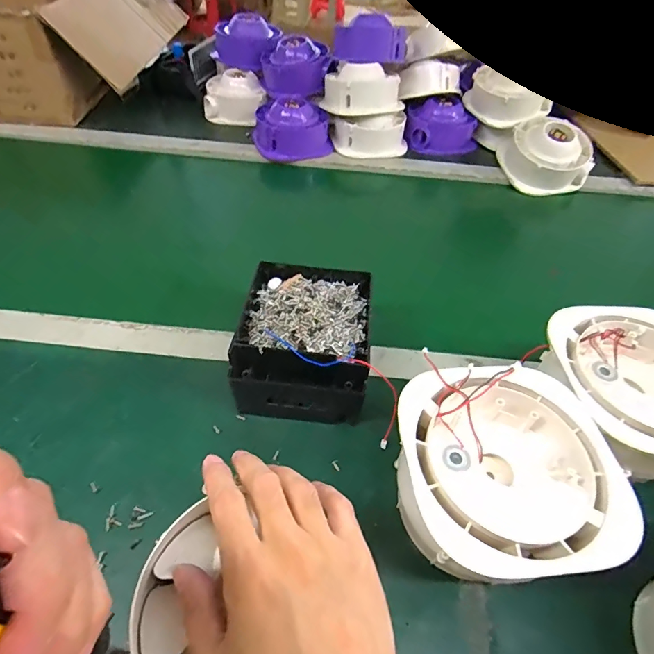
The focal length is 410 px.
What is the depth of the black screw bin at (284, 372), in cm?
40.8
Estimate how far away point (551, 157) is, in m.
0.678
